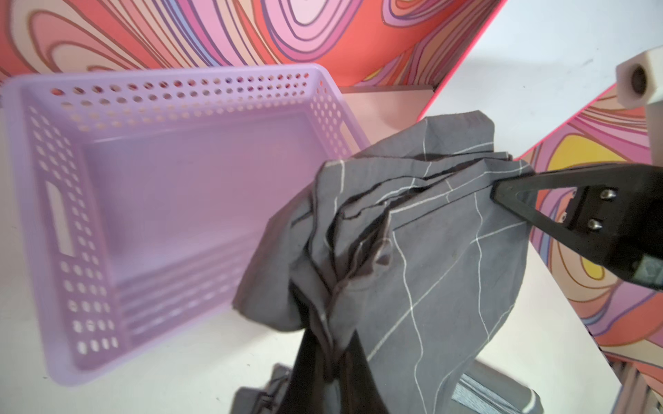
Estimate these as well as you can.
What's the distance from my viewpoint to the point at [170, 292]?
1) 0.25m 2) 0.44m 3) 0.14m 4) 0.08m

1) 0.25m

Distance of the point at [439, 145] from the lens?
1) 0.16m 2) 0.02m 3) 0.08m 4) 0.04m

1) 0.16m

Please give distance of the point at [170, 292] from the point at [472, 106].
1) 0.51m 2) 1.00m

1) 0.51m

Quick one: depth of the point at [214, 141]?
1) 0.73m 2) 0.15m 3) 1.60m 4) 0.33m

4) 0.33m

